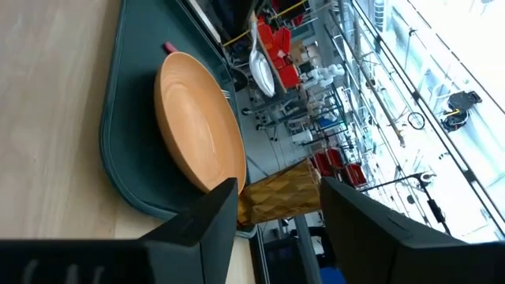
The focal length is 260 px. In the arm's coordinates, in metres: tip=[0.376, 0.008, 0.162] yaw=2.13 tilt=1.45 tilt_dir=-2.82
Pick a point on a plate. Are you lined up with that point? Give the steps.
Plate: pixel (197, 121)
Where the gripper would land if lowered straight down: (27, 279)
Gap right in the picture ≈ 0.079 m
Gap up in the picture ≈ 0.301 m
Picture right, in the arm's axes = (cos(yaw), sin(yaw)) = (cos(2.13), sin(2.13)) = (-0.531, 0.848)
Picture up, in the arm's axes = (-sin(yaw), cos(yaw)) = (-0.848, -0.531)
Move = gap right × picture right + gap up × picture up = 0.079 × (-0.531, 0.848) + 0.301 × (-0.848, -0.531) = (-0.297, -0.093) m
Goal = tip + move = (0.376, 0.008) + (-0.297, -0.093) = (0.079, -0.085) m
Distance to move = √((-0.297)² + (-0.093)²) = 0.311 m
Lined up (within 0.02 m)? 0.311 ≥ 0.02, so no
